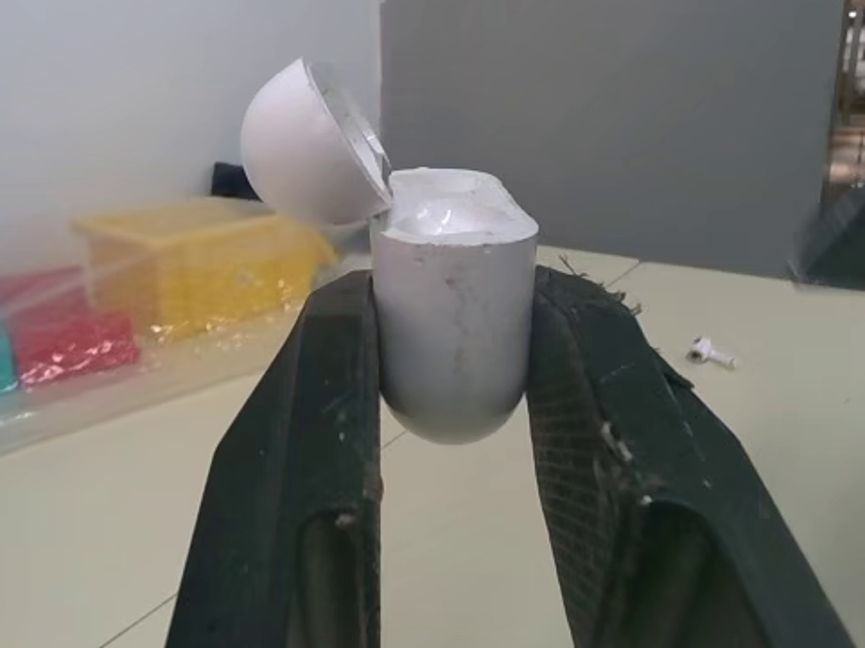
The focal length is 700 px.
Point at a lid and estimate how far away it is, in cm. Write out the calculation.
Location: (316, 167)
Endpoints: (263, 88), (357, 221)
Size in pixels = √((357 - 263)² + (221 - 88)²) = 163 px
Physical size ≈ 2.0 cm
Depth = focal length · physical size / size in pixels = 700 · 2.0 / 163 = 8.6 cm
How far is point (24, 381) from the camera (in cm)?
37.8
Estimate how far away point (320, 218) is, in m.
0.088
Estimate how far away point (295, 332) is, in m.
0.083
